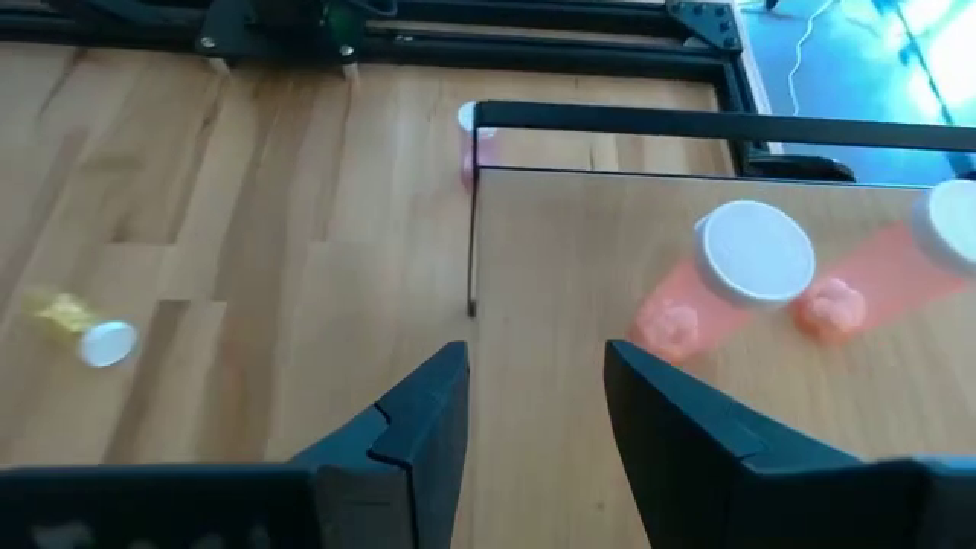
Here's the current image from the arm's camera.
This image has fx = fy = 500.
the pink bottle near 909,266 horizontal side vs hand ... right
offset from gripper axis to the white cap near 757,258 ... 49 millimeters right / 20 millimeters up
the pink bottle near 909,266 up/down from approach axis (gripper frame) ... 12 millimeters up
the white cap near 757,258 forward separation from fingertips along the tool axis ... 11 millimeters
